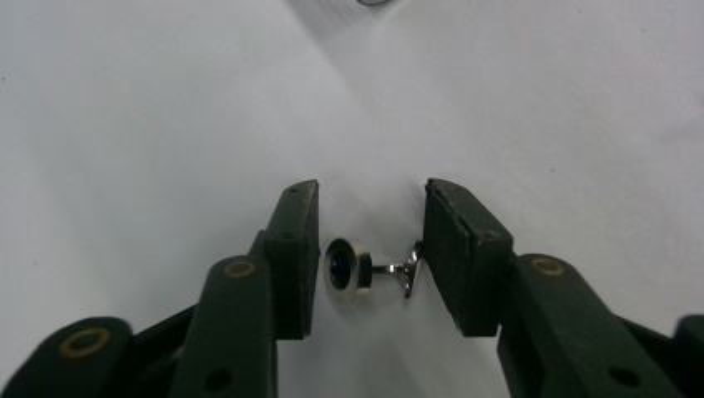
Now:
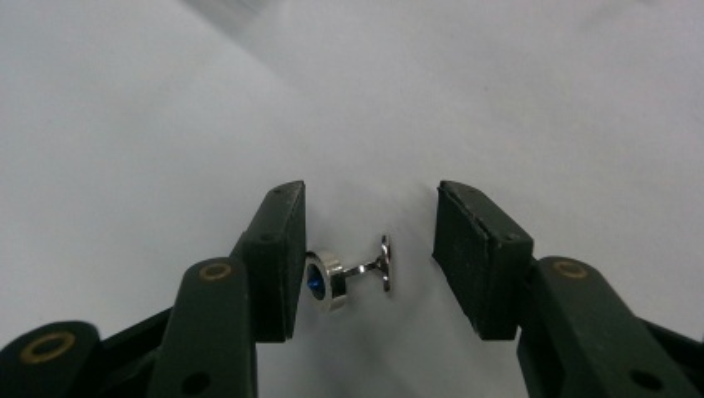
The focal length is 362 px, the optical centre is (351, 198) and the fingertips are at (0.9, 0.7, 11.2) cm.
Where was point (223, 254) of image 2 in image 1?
[240, 253]
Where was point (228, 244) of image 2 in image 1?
[239, 245]
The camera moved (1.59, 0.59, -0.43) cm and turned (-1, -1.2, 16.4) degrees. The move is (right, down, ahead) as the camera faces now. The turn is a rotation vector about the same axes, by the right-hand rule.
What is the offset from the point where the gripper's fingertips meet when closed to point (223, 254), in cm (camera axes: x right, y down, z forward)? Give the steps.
In image 1: (240, 253)
Lens distortion: small
Corrected for the turn = (240, 253) rotated by (1, 1.2, -16.4) degrees = (267, 274)
Disparity in x = 267 - 223 = 44 px
Pixels from centre = 267 - 351 = -84 px
Depth = (focal length * move right - pixels from centre * move ahead) / disparity = (362 * 1.59 - (-84) * (-0.43)) / 44 = (575.58 - 36.12) / 44 = 539.46 / 44 = 12.3 cm
Right of the camera = (x - centre x) * depth / focal length = (223 - 351) * 12.3 / 362 = -4.3 cm
Down from the camera = (y - centre y) * depth / focal length = (254 - 198) * 12.3 / 362 = 1.9 cm
From the fingertips = (right, down, depth) - fingertips = (-4.3, 1.9, 12.3) - (0.9, 0.7, 11.2) = (-5.2, 1.2, 1.1) cm
Would closing now pinch that exact spot? no
